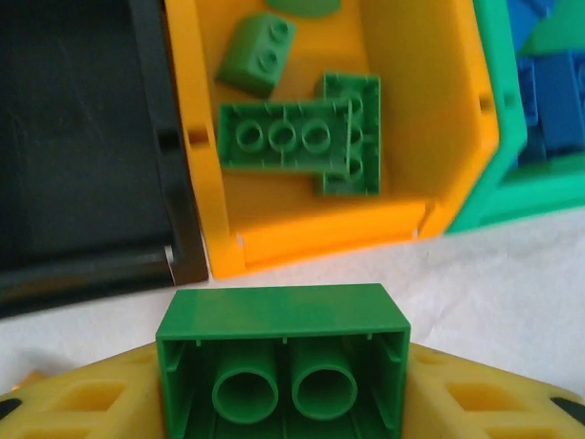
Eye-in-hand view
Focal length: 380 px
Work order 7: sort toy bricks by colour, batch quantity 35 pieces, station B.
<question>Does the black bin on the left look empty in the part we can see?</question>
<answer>Yes</answer>
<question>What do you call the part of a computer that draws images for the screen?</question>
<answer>The graphics card, or GPU</answer>
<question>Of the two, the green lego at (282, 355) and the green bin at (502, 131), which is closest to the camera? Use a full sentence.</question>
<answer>Depth-wise, of the green lego at (282, 355) and the green bin at (502, 131), the nearer is the green lego.</answer>
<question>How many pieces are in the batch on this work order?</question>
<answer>The batch quantity is 35 pieces.</answer>
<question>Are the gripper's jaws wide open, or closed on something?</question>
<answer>Closed on something</answer>
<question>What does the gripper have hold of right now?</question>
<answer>A green toy brick</answer>
